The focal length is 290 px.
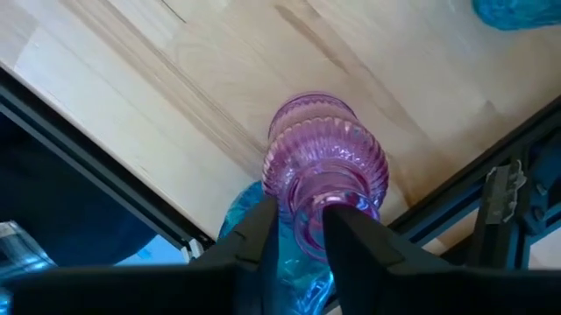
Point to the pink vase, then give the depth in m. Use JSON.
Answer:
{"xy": [326, 171], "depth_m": 0.106}

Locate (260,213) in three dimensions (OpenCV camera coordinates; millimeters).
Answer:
(-6, 16, 83)

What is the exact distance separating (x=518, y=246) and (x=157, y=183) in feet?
0.825

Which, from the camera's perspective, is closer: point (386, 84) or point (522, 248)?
point (522, 248)

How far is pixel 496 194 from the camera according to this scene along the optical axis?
0.181 m

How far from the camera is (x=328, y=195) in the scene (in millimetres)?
96

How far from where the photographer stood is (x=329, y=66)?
7.73 inches

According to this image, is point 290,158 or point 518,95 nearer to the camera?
point 290,158

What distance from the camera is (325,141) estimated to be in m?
0.114

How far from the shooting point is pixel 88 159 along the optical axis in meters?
0.230

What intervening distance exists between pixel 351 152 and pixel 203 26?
0.145 m

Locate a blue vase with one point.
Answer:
[294,269]

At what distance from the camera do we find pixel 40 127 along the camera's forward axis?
222 mm

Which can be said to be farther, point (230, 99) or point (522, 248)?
point (230, 99)

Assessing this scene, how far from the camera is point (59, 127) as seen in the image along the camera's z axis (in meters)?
0.222

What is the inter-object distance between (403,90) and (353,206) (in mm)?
137

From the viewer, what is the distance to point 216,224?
0.248 metres

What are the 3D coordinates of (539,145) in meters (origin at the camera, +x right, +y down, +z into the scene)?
(0.172, -0.008, 0.187)
